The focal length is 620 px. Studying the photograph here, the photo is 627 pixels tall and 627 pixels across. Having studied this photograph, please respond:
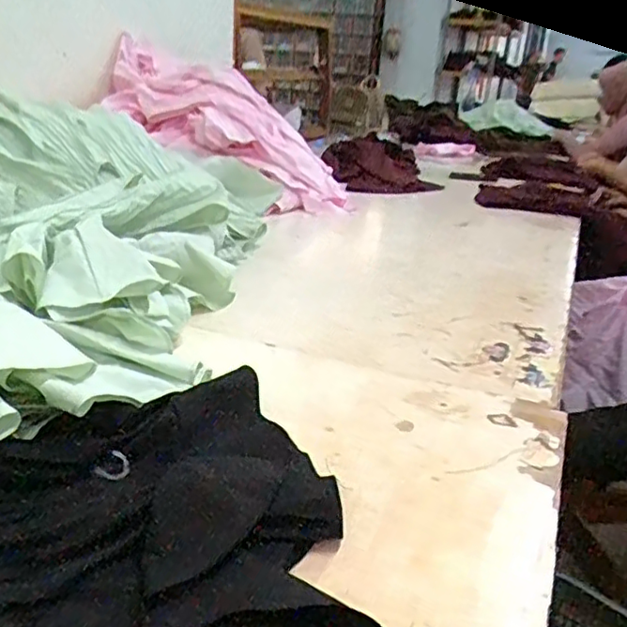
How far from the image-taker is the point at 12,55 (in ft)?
4.434

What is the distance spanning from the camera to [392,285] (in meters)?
1.026

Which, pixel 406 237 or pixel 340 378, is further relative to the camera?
pixel 406 237

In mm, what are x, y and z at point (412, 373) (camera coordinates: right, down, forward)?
(120, 72, 754)

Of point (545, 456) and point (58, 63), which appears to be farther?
point (58, 63)

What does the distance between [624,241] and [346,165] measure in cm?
81.3

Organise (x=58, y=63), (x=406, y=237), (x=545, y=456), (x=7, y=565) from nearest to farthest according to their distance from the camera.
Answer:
1. (x=7, y=565)
2. (x=545, y=456)
3. (x=406, y=237)
4. (x=58, y=63)

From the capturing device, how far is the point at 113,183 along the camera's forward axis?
1008 millimetres

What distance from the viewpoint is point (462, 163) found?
2.367m

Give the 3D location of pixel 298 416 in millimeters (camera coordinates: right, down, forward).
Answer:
(-15, 106, 640)

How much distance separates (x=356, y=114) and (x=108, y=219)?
5.499 feet

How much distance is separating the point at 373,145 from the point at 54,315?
4.358 ft

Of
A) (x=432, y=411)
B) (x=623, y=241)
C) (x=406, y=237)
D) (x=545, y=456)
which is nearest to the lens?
(x=545, y=456)

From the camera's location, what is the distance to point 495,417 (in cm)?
66.5

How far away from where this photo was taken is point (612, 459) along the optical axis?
1196mm

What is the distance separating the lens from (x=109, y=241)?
2.510ft

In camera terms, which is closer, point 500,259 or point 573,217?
point 500,259

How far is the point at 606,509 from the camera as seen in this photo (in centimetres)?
124.1

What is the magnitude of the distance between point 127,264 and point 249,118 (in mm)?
863

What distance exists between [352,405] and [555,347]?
34.5 centimetres

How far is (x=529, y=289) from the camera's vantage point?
105.4 cm

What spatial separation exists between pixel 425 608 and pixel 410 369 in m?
0.367

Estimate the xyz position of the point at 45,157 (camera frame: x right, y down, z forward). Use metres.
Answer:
(-0.420, -0.245, 0.974)
